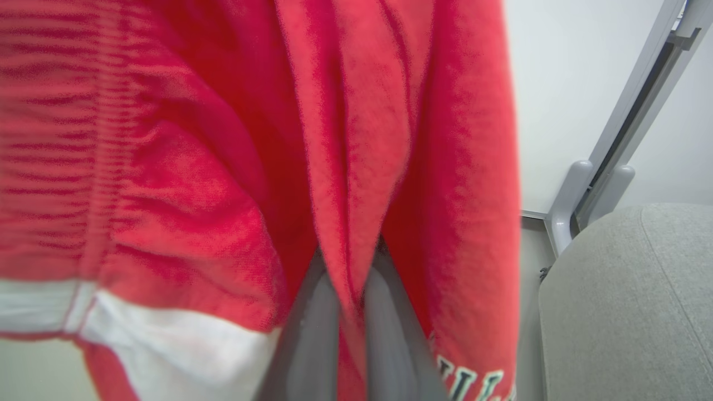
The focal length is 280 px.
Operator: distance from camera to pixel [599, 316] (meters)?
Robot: about 0.295 m
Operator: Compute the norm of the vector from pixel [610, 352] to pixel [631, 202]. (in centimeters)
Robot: about 51.5 cm
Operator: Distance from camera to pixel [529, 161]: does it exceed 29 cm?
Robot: yep
